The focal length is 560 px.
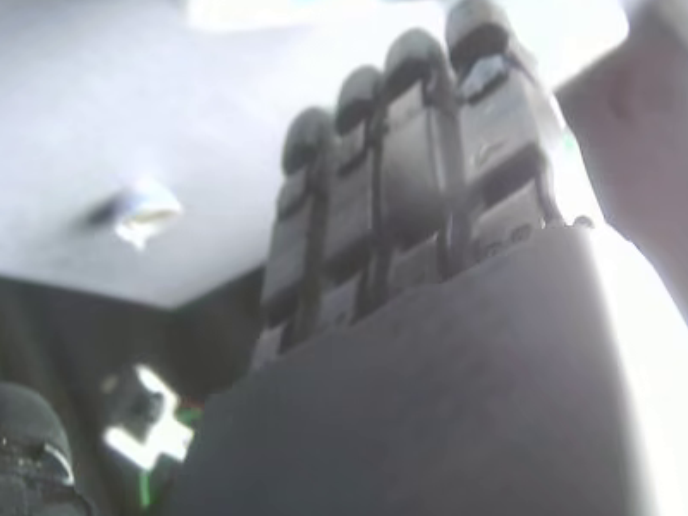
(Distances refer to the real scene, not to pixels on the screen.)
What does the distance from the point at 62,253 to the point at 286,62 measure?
21.0cm

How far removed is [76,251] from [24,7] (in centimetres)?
24.8

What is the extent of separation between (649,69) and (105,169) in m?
0.58

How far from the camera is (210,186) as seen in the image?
41.6 cm

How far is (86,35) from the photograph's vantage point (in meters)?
0.21

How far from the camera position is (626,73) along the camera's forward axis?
2.122 feet

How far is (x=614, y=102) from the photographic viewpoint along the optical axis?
2.211 ft

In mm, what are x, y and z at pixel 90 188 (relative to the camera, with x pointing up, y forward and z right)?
(40, 321, -147)

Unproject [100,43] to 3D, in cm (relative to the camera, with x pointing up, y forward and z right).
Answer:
(8.4, 21.4, -9.5)

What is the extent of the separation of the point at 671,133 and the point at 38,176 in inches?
24.96

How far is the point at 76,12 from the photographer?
19.3 centimetres

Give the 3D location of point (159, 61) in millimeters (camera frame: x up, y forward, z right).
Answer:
(88, 245, -82)

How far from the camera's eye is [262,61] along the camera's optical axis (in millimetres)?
290

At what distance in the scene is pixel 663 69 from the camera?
0.61 m

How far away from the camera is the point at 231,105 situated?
31.9 cm

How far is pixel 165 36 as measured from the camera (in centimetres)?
23.2

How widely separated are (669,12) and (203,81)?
511 mm
